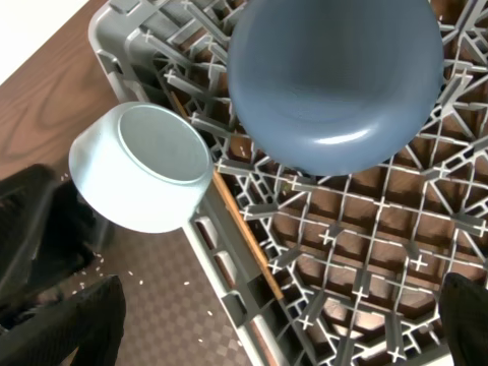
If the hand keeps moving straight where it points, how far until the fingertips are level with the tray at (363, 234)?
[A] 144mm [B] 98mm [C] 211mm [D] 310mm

C

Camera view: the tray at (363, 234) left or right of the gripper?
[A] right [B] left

A

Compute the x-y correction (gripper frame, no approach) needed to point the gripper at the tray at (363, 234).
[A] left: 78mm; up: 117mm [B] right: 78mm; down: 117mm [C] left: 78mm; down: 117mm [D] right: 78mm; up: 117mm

B

